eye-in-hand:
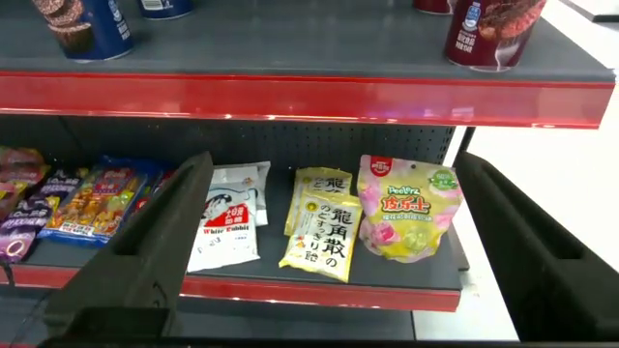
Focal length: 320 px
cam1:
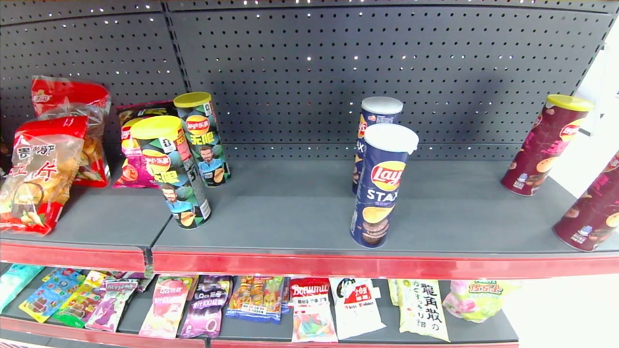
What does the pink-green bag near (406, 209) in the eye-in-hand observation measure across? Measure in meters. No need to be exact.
0.16 m.
